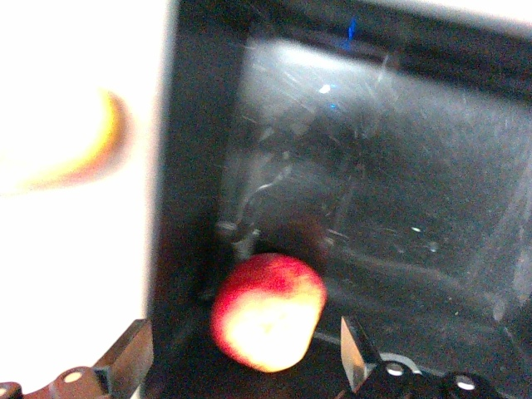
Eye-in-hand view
Looking at this wrist-camera photo, should the end effector go up or down to be pointed right at the oblong red-yellow fruit at column 82, row 150?
up

